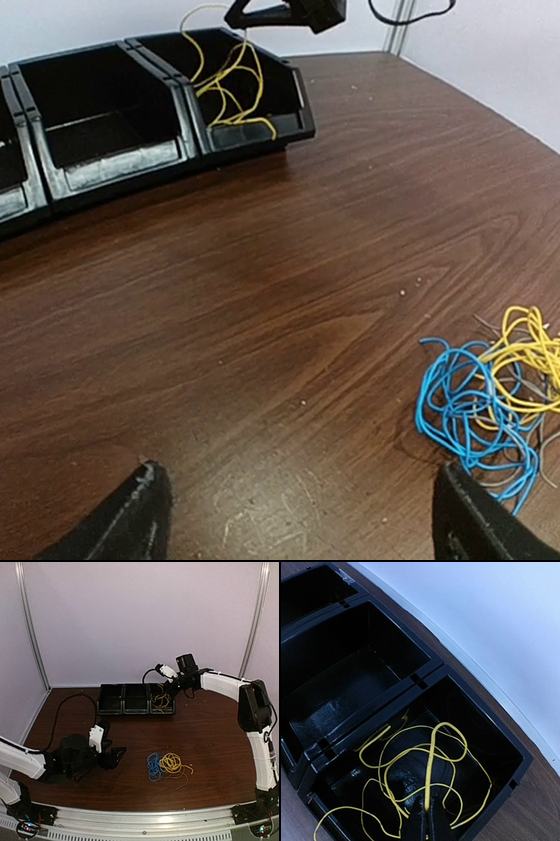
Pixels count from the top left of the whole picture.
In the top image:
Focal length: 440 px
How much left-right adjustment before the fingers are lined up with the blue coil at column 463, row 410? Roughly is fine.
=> right 94 millimeters
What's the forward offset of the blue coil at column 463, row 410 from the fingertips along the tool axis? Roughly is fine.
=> 113 millimeters
